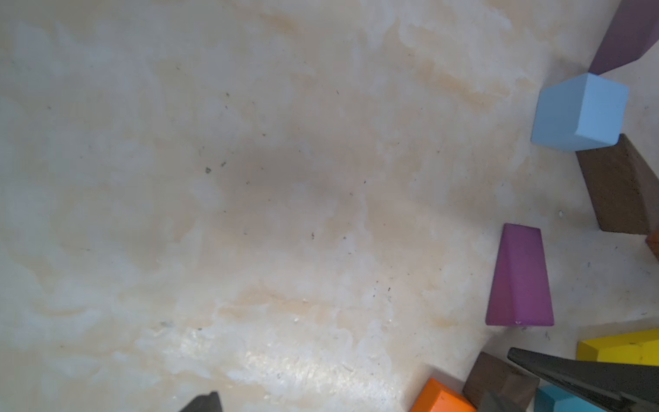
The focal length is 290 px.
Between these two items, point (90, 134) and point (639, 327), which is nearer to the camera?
point (90, 134)

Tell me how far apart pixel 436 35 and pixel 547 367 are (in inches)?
7.25

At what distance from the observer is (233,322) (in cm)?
15.0

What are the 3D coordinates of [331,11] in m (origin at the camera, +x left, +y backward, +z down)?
(-0.002, -0.156, -0.089)

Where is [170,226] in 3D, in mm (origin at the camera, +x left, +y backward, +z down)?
(77, -144, 10)

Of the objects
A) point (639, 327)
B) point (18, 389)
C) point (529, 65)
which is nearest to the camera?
point (18, 389)

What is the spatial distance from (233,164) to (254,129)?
0.76 inches

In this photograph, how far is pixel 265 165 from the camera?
0.498 ft

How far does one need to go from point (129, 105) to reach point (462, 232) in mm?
183

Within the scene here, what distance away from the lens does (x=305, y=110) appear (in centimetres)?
15.5

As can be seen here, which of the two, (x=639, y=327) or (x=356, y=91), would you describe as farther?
(x=639, y=327)

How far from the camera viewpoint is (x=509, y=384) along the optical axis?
15.8 centimetres

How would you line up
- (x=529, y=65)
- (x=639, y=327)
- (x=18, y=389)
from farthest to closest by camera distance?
(x=639, y=327), (x=529, y=65), (x=18, y=389)

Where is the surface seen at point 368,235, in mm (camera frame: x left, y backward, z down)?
(-23, -163, 17)

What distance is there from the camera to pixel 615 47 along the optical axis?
0.178 metres

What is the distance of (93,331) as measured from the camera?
13.9 centimetres

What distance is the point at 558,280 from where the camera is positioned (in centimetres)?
19.0

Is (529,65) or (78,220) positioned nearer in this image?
(78,220)

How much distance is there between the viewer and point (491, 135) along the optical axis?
17.5cm

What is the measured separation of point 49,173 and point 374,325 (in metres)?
0.171

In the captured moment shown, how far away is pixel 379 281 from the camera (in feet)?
0.542

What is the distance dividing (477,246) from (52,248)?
8.71 inches

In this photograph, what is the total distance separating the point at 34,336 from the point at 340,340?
0.146 meters
